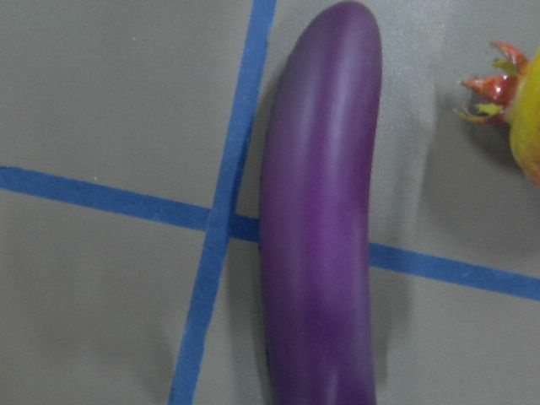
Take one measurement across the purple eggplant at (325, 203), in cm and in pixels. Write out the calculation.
Real size ≈ 3.7 cm
Endpoints: (261, 202), (368, 204)
Size in the image = √((368 - 261)² + (204 - 202)²) = 107 px
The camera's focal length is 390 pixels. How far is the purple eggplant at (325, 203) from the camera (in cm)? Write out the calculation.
Depth = focal length × real size / size in the image = 390 × 3.7 / 107 = 13.5 cm
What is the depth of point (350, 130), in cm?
13.2
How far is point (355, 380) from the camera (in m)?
0.130
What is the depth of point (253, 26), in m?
0.166
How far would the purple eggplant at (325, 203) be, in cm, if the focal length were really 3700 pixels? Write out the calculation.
Depth = focal length × real size / size in the image = 3700 × 3.7 / 107 = 127.9 cm
